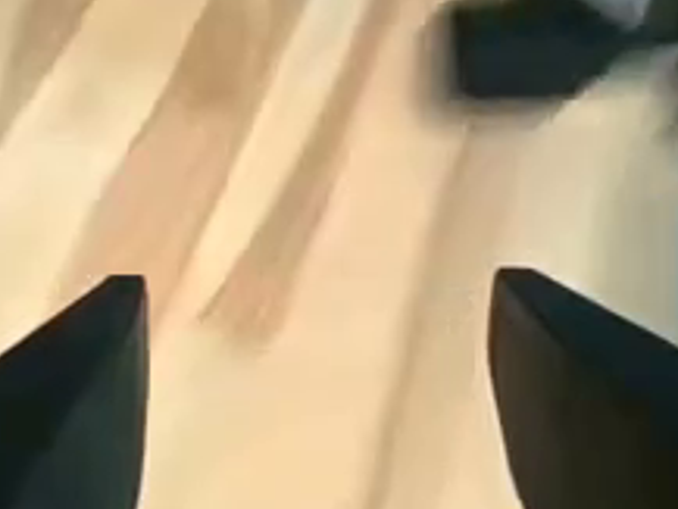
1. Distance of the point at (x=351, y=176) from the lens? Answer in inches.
18.1 in
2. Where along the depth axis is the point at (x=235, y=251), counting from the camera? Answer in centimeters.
41.6 cm
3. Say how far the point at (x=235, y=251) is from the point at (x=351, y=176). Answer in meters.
0.073 m
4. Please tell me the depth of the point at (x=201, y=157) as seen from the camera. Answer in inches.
16.8 in
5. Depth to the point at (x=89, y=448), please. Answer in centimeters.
7.9 cm
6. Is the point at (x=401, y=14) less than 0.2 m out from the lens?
no
